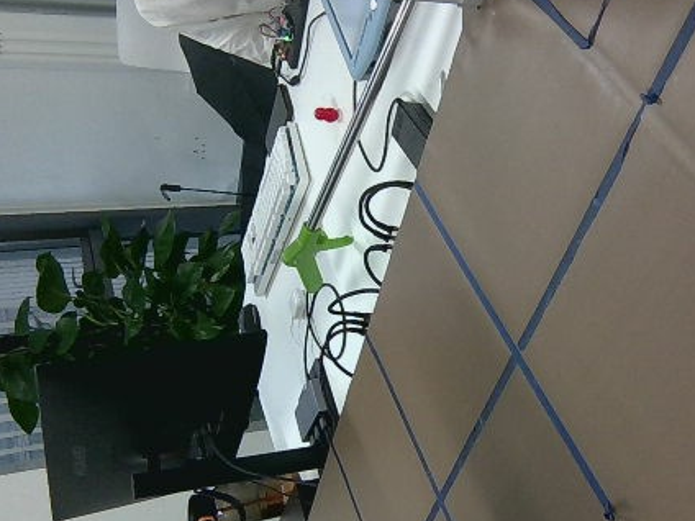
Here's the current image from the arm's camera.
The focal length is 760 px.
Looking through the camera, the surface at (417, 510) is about 86.1 cm away.
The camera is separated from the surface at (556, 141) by 57.3 cm.
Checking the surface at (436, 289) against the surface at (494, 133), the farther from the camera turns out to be the surface at (436, 289).
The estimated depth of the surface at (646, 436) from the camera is 50.3 cm.
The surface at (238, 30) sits 171.1 cm from the camera.
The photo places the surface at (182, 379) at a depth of 116.0 cm.
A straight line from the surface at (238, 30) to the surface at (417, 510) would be 120.1 cm long.
